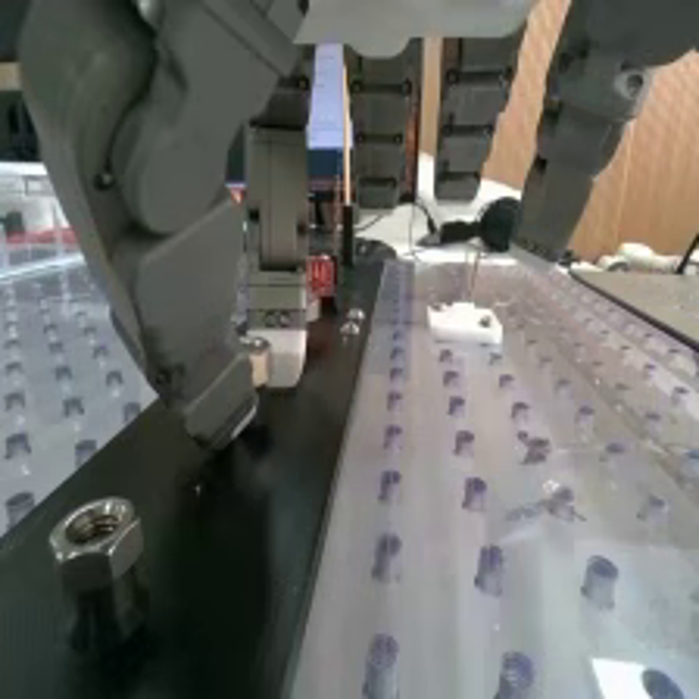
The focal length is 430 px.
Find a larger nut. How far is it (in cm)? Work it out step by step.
Position in the image: (98, 541)
Opposite edges: (86, 508), (111, 582)
Span in the image = √((111 - 86)² + (582 - 508)²) = 78 px
Actual span ≈ 1.3 cm
Depth = focal length · actual span / span in the image = 430 · 1.3 / 78 = 7.2 cm
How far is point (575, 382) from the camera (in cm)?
19.2
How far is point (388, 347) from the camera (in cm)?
22.6
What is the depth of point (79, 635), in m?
0.073
